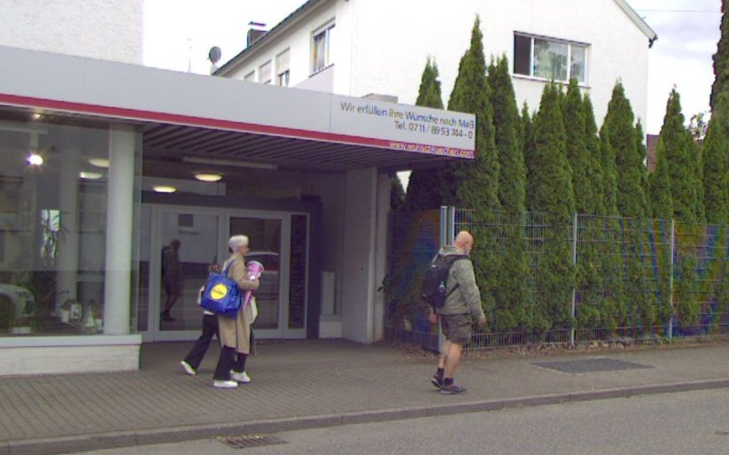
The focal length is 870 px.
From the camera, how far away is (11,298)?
39.3 feet

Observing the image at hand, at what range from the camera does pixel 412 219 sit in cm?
1388

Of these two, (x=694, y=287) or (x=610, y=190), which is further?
(x=694, y=287)

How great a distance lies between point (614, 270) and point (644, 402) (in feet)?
17.9

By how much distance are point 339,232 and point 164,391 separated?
6862 millimetres

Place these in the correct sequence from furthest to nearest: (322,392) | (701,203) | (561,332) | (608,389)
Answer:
(701,203) → (561,332) → (608,389) → (322,392)

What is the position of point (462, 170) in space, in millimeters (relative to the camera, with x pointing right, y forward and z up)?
(1504, 13233, 836)

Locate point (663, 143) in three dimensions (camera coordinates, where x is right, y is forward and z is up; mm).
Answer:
(5468, 15748, 1475)

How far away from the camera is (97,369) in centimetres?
1003

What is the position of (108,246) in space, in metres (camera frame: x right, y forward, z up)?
(-3.03, 10.51, -0.22)

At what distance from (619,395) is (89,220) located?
8.11 metres

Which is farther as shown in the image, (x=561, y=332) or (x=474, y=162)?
(x=561, y=332)

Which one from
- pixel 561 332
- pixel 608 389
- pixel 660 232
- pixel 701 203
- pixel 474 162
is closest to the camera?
pixel 608 389

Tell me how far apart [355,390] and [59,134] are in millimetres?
6572

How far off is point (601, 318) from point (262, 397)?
7515mm

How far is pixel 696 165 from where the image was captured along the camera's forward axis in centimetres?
1657

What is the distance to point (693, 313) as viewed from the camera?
16438 mm

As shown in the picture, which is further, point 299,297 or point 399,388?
point 299,297

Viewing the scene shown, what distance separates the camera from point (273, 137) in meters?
12.0

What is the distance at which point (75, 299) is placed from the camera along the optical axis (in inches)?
488

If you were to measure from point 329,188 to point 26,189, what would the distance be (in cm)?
638

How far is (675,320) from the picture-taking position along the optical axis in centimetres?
1607

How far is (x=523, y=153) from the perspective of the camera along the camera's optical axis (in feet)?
46.5
